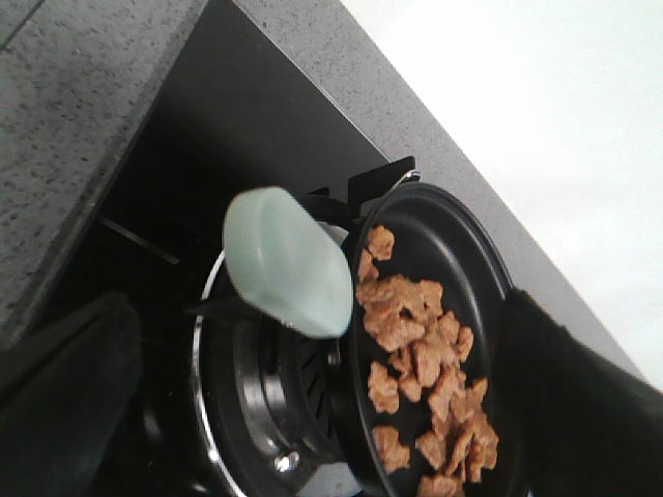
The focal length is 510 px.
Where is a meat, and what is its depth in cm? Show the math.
Position in the image: (395, 455)
Edges: (385, 425), (398, 467)
Size in the image = √((398 - 385)² + (467 - 425)²) = 44 px
True size ≈ 1.9 cm
Distance from the camera = focal length × true size / size in the image = 510 × 1.9 / 44 = 22.0 cm
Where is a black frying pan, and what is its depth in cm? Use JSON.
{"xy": [442, 245], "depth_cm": 29.7}
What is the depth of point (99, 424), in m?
0.090
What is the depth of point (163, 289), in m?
0.230
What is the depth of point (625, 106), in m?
0.438
